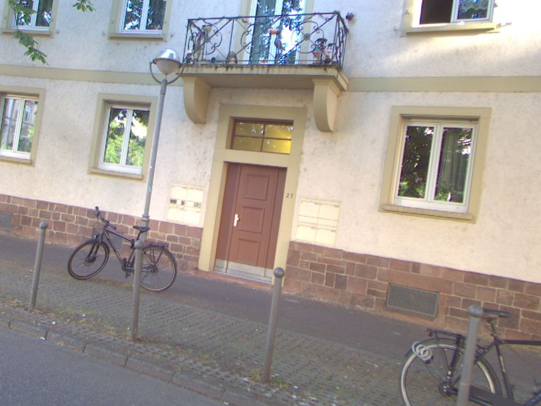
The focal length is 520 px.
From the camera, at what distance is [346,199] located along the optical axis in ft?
31.8

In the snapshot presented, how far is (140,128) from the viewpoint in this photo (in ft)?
44.6

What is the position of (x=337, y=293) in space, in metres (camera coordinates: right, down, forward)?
(1.15, 1.56, 9.57)

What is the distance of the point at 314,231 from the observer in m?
9.88

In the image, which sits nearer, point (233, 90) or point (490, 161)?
point (490, 161)

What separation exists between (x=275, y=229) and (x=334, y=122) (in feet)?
7.51

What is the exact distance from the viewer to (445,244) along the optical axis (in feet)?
29.7

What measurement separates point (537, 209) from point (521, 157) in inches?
31.0

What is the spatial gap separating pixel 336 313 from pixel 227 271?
8.56ft

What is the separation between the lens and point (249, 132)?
11843 millimetres

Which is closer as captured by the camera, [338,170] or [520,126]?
[520,126]

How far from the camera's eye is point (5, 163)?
11.6 meters

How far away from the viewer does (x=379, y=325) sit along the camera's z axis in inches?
335

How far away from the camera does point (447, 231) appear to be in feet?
29.8

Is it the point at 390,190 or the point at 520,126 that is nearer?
the point at 520,126

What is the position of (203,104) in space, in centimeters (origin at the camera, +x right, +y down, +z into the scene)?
(-138, -195, 1053)

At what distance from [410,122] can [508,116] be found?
1469 mm

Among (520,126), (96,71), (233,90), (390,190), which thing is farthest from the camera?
(96,71)

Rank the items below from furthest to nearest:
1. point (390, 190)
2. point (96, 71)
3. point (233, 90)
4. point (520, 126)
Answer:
point (96, 71), point (233, 90), point (390, 190), point (520, 126)

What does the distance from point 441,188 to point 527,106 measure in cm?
172

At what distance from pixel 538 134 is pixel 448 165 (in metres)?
1.45

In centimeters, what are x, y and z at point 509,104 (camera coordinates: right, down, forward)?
(371, -149, 888)

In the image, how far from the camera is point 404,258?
926cm
